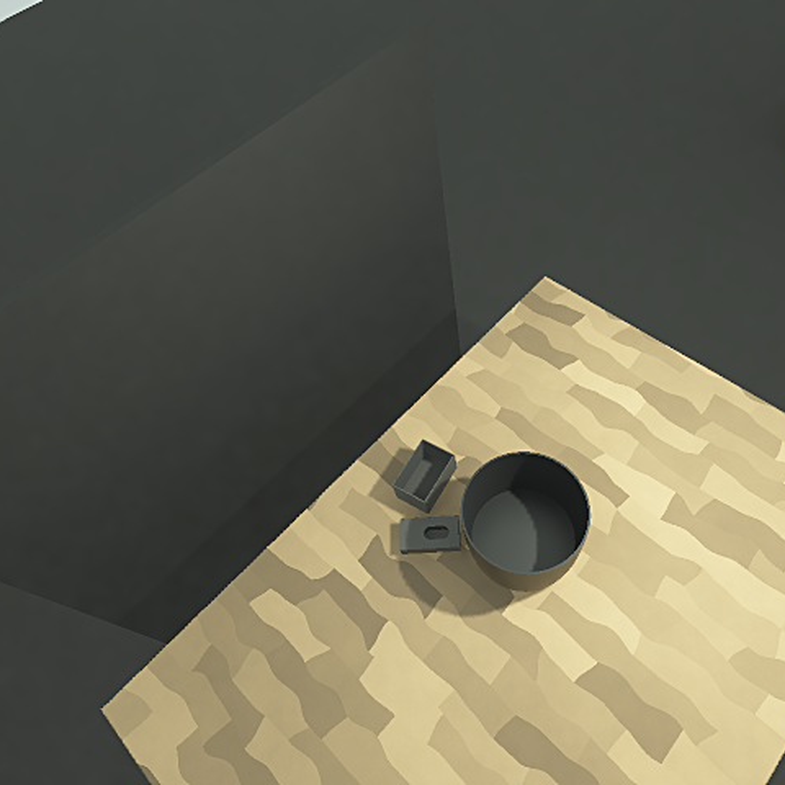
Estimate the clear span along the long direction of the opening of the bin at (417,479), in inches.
3.8
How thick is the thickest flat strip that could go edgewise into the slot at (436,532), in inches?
0.9
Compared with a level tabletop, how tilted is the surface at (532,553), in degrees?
0
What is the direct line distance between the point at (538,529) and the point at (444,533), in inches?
6.4
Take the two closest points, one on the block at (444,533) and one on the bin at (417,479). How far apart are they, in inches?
0.5
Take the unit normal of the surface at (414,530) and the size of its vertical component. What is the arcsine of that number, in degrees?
89
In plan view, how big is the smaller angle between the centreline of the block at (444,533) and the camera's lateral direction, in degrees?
0
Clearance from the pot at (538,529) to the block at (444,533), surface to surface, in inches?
0.5
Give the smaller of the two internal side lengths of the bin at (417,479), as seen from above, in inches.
2.5
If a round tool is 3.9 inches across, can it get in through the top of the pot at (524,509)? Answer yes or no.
Yes
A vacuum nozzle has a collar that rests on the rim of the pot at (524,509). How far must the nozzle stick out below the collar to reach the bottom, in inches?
5.1
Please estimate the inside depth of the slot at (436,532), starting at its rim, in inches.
0.7
